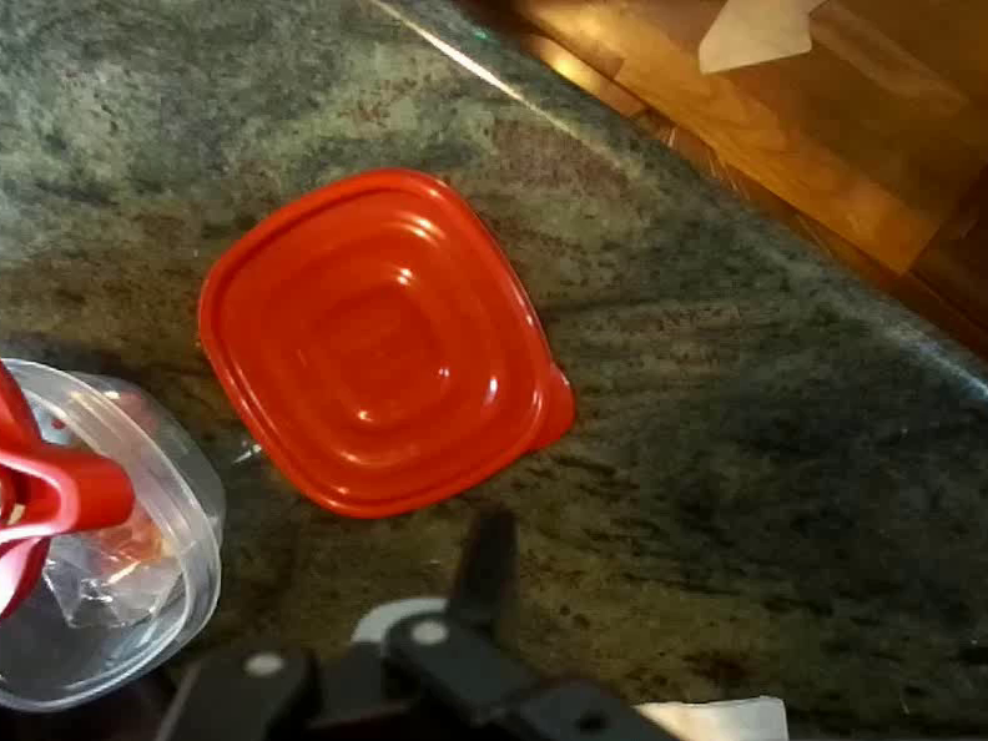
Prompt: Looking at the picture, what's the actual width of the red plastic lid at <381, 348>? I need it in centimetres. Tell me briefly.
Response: Measured across, the red plastic lid at <381, 348> comes to 15.9 centimetres.

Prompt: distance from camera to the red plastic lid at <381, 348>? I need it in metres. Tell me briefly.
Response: The range from the camera to the red plastic lid at <381, 348> is 0.450 metres.

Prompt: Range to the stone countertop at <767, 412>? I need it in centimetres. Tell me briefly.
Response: The distance between the lens and the stone countertop at <767, 412> is 44.5 centimetres.

